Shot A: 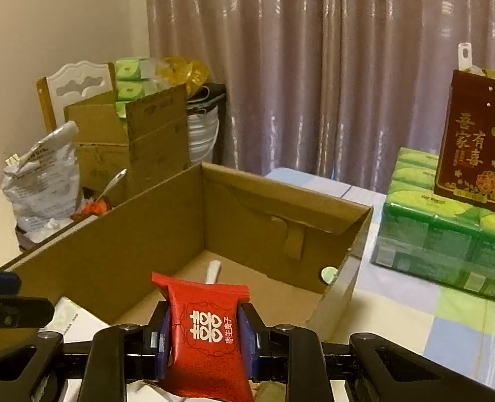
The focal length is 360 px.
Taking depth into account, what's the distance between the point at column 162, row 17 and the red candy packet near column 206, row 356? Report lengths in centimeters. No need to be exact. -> about 193 cm
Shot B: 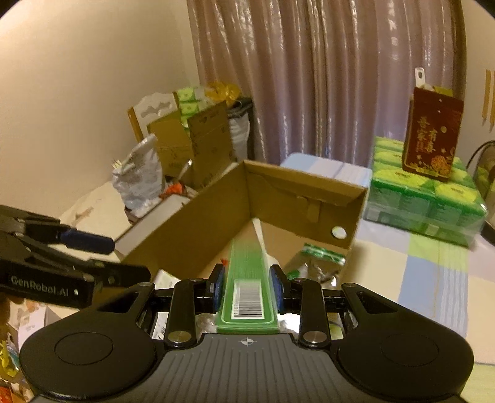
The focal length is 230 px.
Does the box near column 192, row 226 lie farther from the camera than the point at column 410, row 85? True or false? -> false
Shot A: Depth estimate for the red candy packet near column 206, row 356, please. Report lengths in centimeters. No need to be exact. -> about 11 cm
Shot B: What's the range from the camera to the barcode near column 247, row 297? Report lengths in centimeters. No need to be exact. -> about 11 cm
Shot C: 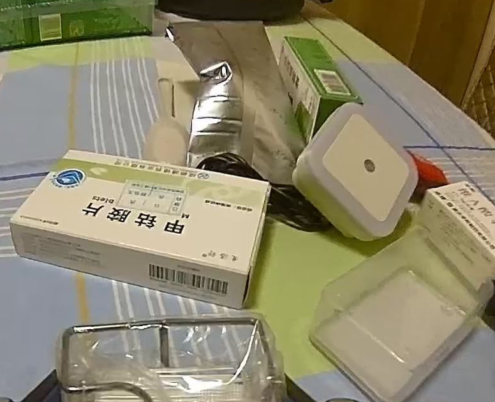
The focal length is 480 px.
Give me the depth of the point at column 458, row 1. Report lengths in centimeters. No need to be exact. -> about 87 cm
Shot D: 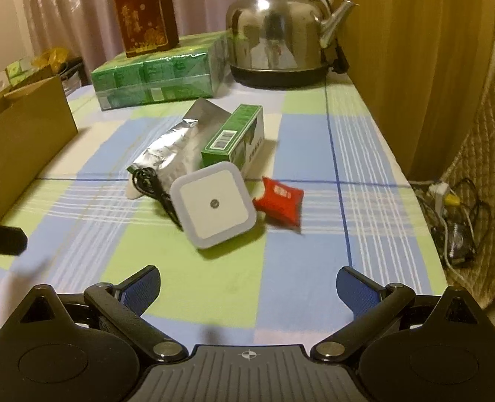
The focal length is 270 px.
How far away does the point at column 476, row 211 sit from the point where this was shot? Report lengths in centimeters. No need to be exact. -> about 56 cm
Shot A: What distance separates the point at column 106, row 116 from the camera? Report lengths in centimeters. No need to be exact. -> about 106 cm
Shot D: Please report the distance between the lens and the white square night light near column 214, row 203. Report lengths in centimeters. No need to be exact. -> about 24 cm
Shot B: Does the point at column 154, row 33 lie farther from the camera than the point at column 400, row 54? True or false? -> true
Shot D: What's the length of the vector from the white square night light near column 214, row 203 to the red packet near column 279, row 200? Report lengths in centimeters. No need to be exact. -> about 6 cm
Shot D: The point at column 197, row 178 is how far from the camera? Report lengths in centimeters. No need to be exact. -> about 24 cm
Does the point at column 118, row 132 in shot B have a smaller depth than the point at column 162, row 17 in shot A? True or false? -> true
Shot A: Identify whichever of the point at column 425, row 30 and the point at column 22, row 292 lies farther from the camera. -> the point at column 425, row 30
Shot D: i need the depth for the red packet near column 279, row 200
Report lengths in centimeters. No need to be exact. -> about 26 cm
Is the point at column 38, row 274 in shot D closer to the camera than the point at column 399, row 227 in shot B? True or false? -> true
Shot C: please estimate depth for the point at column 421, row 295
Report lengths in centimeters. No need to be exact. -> about 25 cm
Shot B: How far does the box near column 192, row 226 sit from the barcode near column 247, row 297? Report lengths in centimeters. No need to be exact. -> about 23 cm
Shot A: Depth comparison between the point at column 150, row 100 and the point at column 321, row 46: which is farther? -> the point at column 321, row 46
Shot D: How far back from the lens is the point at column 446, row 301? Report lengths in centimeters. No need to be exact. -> about 7 cm
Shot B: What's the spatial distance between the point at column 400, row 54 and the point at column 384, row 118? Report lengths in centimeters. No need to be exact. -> about 44 cm
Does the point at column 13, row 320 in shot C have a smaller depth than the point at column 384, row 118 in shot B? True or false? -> true
